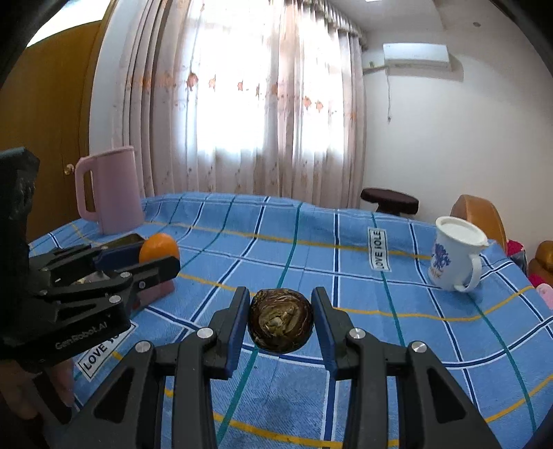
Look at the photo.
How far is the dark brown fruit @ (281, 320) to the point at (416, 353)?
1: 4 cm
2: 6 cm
2
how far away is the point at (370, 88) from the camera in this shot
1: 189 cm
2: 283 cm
1
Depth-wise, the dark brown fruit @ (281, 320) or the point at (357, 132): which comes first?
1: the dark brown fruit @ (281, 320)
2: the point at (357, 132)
1
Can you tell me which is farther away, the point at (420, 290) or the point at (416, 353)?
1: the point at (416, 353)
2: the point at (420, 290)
2
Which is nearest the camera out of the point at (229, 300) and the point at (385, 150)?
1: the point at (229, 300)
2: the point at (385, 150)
1
